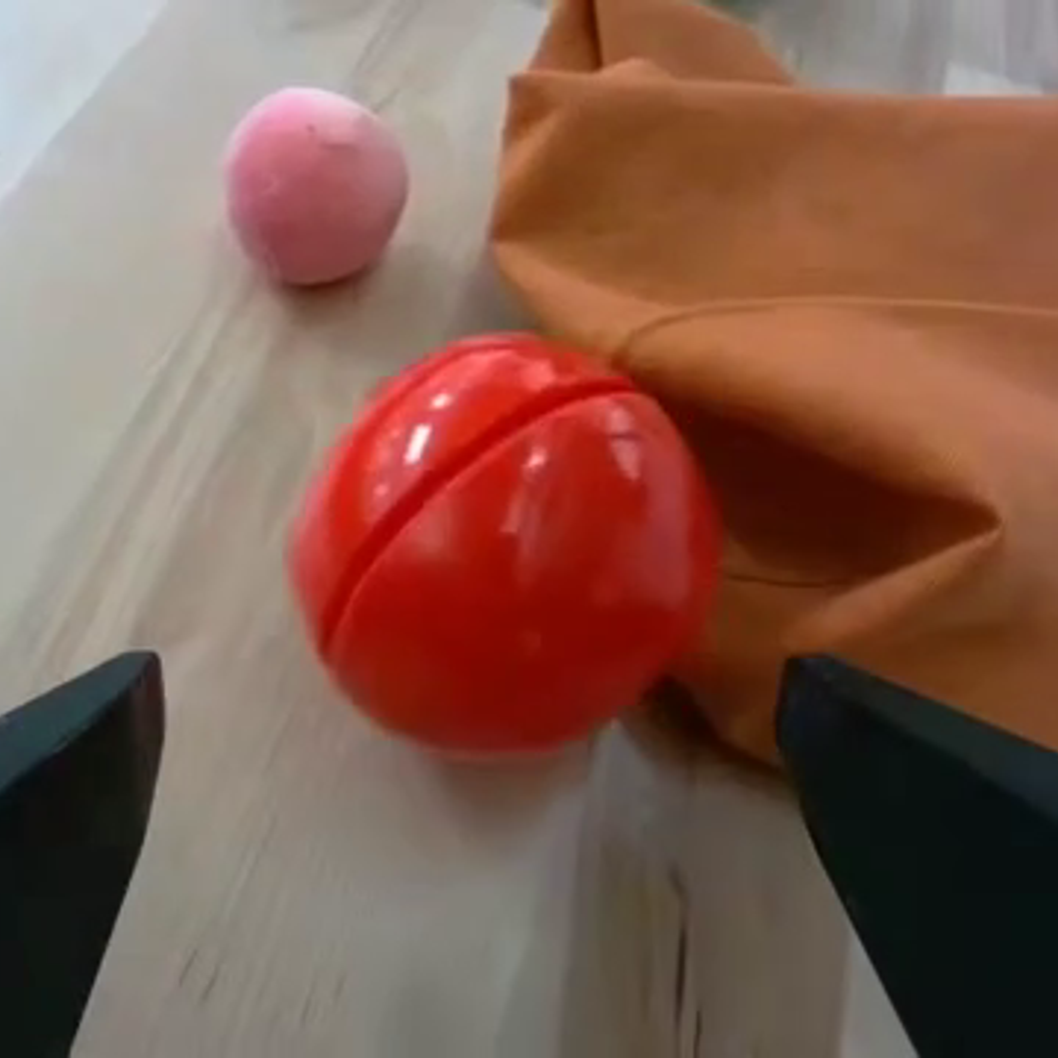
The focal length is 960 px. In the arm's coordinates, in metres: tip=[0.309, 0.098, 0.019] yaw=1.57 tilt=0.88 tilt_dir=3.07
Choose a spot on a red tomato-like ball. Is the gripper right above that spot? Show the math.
Red tomato-like ball: at (504, 545)
Going straight down, the gripper lands at: (493, 703)
Offset right in the picture ~ 0.000 m
Offset up in the picture ~ 0.014 m
Picture right, in the arm's axes = (cos(yaw), sin(yaw)) = (cos(1.57), sin(1.57)) = (0.001, 1.000)
Picture up, in the arm's axes = (-sin(yaw), cos(yaw)) = (-1.000, 0.001)
Move = offset right * picture right + offset up * picture up = 0.000 * (0.001, 1.000) + 0.014 * (-1.000, 0.001) = (-0.014, 0.000) m
New position = tip + move = (0.309, 0.098) + (-0.014, 0.000) = (0.295, 0.098) m
Length of the move = sqrt((-0.014)**2 + 0.000**2) = 0.014 m
Lined up (within 0.02 m)? 0.014 < 0.02, so yes
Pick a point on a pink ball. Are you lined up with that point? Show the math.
Pink ball: at (315, 183)
Going straight down, the gripper lands at: (493, 703)
Offset right in the picture ~ -0.025 m
Offset up in the picture ~ 0.096 m
Picture right, in the arm's axes = (cos(yaw), sin(yaw)) = (cos(1.57), sin(1.57)) = (0.001, 1.000)
Picture up, in the arm's axes = (-sin(yaw), cos(yaw)) = (-1.000, 0.001)
Move = offset right * picture right + offset up * picture up = -0.025 * (0.001, 1.000) + 0.096 * (-1.000, 0.001) = (-0.096, -0.025) m
New position = tip + move = (0.309, 0.098) + (-0.096, -0.025) = (0.213, 0.073) m
Length of the move = sqrt((-0.096)**2 + (-0.025)**2) = 0.099 m
Lined up (within 0.02 m)? 0.099 >= 0.02, so no
